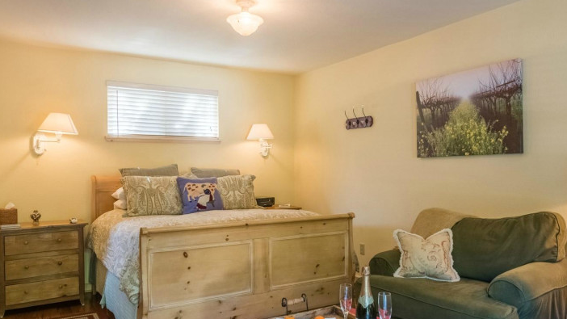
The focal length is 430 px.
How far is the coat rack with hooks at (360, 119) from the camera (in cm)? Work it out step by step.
Endpoints: (345, 120), (373, 120)
Physical span ≈ 29.2 cm
Apparent span = 373 − 345 = 28 px
Depth = focal length × physical span / apparent span = 430 × 29.2 / 28 = 448.4 cm
